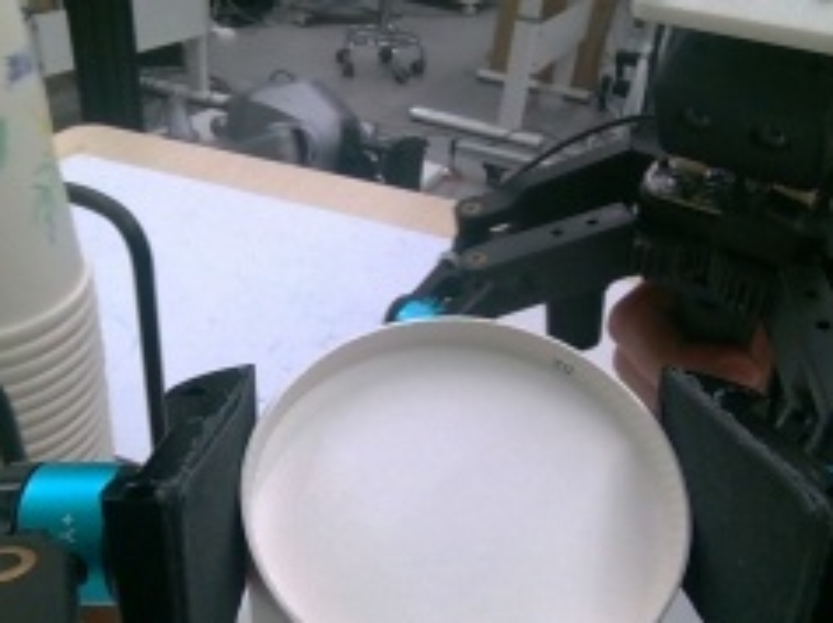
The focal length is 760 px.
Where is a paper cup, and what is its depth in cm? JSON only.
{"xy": [463, 495], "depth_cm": 9.0}
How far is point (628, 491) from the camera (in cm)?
9.1
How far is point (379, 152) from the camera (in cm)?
208.0
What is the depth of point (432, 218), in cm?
59.5
